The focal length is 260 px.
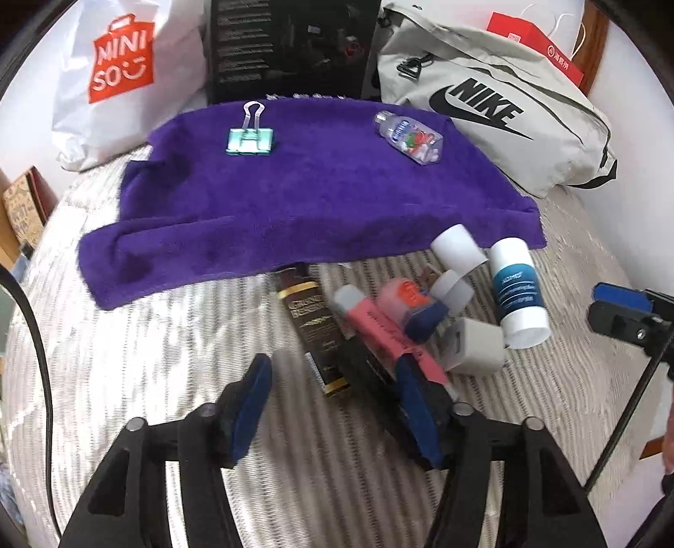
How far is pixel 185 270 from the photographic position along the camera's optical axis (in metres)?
0.136

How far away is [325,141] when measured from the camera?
0.251 metres

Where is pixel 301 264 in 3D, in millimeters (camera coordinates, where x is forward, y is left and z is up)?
(156, 21, 6)

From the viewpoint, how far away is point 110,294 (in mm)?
119

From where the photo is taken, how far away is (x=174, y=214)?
0.529 feet

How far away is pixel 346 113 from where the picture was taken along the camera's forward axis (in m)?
0.268

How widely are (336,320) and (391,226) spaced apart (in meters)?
0.065

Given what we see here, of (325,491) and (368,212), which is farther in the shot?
(368,212)

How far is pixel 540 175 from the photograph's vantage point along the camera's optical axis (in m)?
0.259

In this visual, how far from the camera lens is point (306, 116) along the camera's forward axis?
26.0cm

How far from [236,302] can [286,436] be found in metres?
0.080

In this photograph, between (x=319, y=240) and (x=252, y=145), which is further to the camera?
(x=252, y=145)

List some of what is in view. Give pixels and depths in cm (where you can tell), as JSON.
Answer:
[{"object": "small clear bottle", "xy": [408, 134]}, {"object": "pink tube", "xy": [380, 333], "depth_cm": 13.2}, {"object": "green clip", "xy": [250, 140], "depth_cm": 21.6}, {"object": "dark box", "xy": [314, 320], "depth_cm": 13.3}]

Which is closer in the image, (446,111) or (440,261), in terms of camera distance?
(440,261)

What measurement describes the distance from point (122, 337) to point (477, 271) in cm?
25.4

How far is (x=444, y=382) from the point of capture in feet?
0.395

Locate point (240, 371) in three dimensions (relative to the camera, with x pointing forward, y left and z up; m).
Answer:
(0.121, 0.050, -0.050)

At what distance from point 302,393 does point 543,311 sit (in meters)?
0.154
